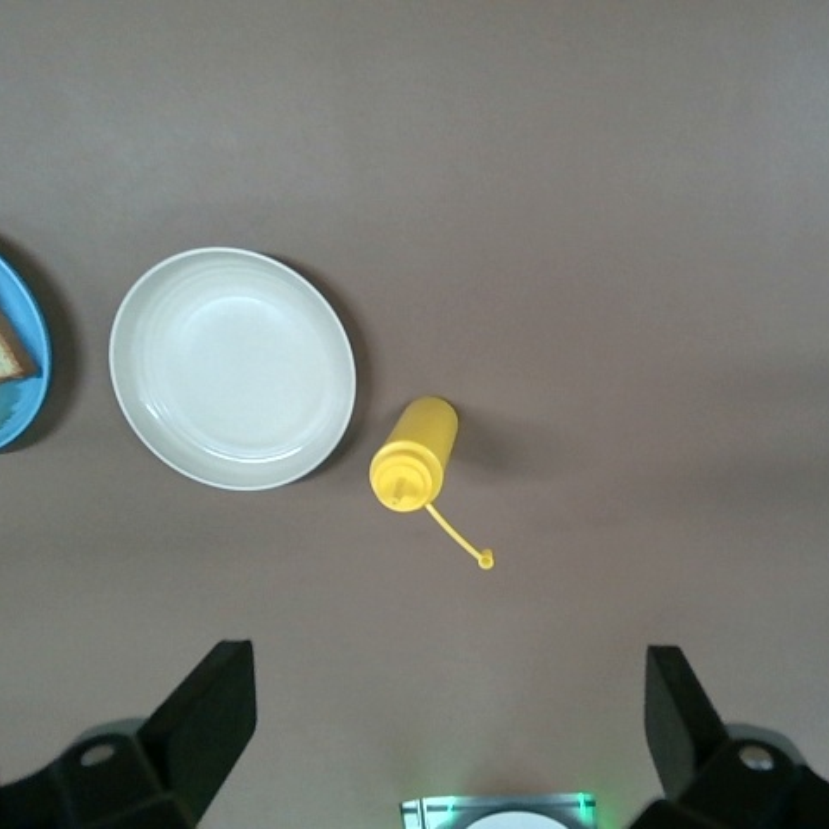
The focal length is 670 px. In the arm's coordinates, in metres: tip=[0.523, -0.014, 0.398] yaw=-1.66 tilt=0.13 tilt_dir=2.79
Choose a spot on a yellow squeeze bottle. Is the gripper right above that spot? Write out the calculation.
Yellow squeeze bottle: at (410, 465)
Spot straight below the gripper: (498, 374)
Offset right in the image ≈ -0.052 m
Offset up in the image ≈ -0.032 m
Image right, in the arm's axes = (cos(yaw), sin(yaw)) = (cos(-1.66), sin(-1.66)) = (-0.089, -0.996)
Image up, in the arm's axes = (-sin(yaw), cos(yaw)) = (0.996, -0.089)
Move = offset right * image right + offset up * image up = -0.052 * (-0.089, -0.996) + (-0.032) * (0.996, -0.089) = (-0.027, 0.055) m
Goal = tip + move = (0.523, -0.014) + (-0.027, 0.055) = (0.496, 0.041) m
Length of the move = sqrt((-0.027)^2 + 0.055^2) = 0.061 m
Lined up (within 0.02 m)? 0.061 >= 0.02, so no
